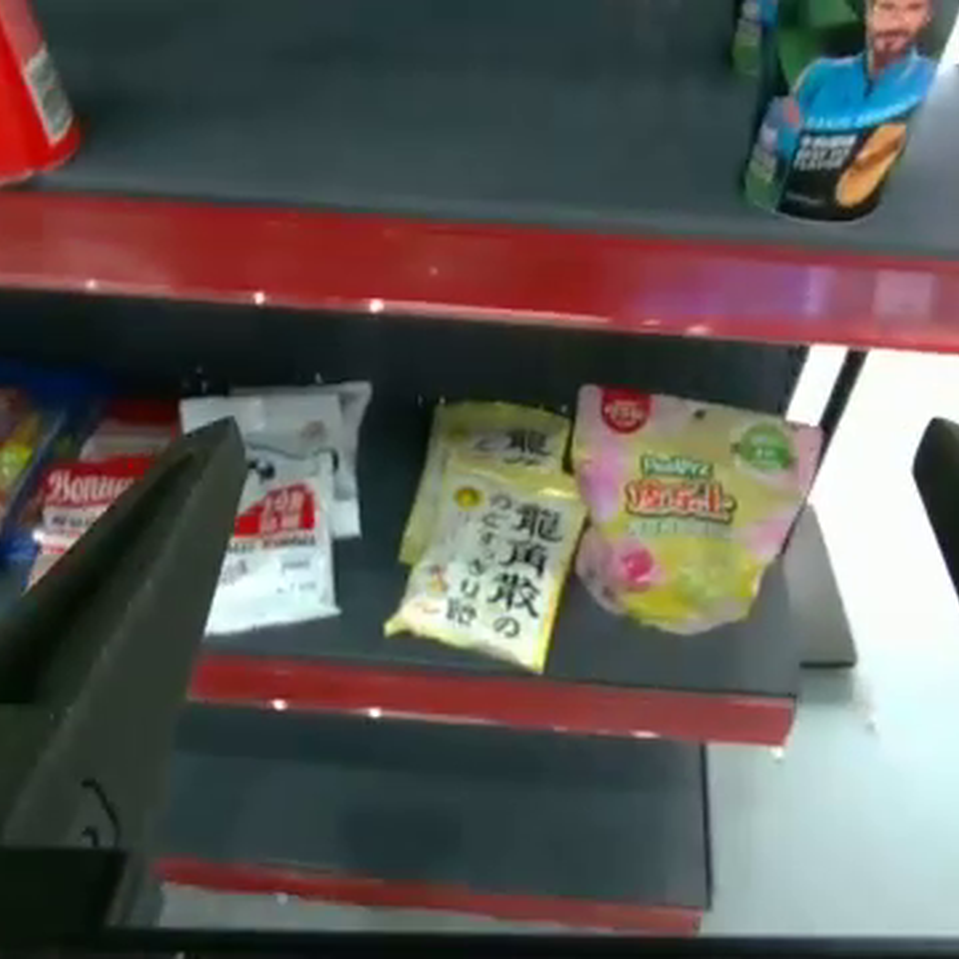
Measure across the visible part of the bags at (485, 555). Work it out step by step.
Physical size ≈ 11.7 cm
Edges: (431, 540), (564, 578)
Apparent size = √((564 − 431)² + (578 − 540)²) = 138 px
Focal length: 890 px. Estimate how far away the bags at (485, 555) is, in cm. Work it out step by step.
Distance = focal length × physical size ÷ apparent size = 890 × 11.7 ÷ 138 = 75.5 cm
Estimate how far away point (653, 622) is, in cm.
72.6
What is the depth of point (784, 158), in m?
0.361
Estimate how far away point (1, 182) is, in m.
0.377
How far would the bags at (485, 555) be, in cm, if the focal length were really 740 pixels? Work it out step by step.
Distance = focal length × physical size ÷ apparent size = 740 × 11.7 ÷ 138 = 62.7 cm
